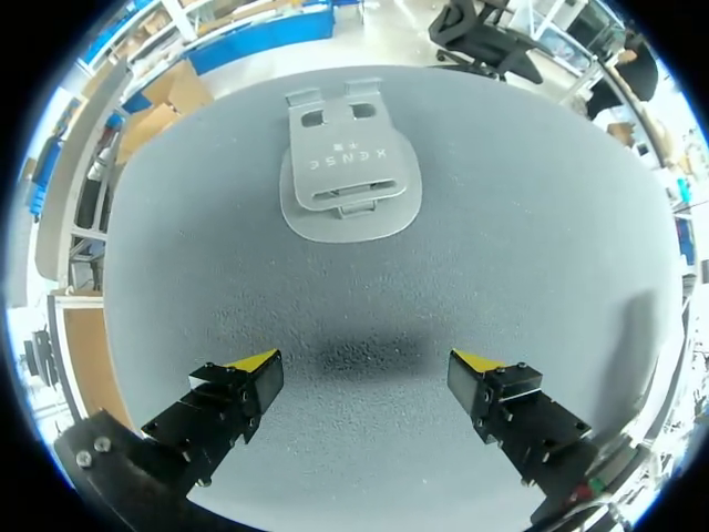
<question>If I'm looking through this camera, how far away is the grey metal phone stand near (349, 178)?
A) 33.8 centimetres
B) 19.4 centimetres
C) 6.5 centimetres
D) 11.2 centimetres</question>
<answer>D</answer>
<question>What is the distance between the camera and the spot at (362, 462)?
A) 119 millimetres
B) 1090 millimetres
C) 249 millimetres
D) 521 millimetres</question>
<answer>A</answer>
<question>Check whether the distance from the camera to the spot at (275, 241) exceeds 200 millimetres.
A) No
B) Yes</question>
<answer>A</answer>
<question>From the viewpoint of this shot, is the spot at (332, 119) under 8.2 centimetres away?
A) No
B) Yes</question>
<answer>A</answer>
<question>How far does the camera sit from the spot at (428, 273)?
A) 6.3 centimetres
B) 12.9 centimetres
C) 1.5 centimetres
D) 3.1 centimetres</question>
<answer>B</answer>
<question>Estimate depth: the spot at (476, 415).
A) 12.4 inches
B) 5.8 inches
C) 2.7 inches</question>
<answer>C</answer>
